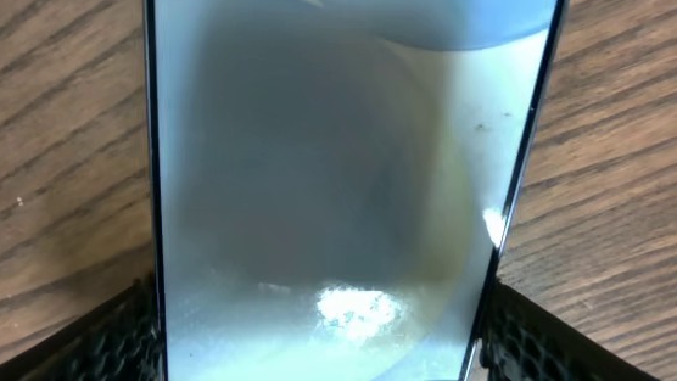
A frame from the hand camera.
What depth does the camera see the phone located at column 348, row 57 at?
It's 3.0 inches away.
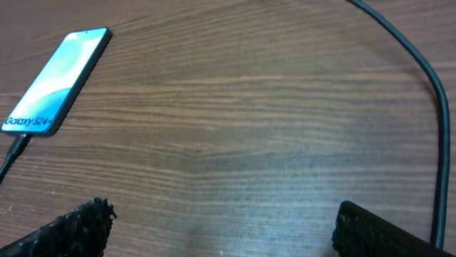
What depth does the camera see the phone located at column 35, row 118 at?
It's 9.5 inches away.
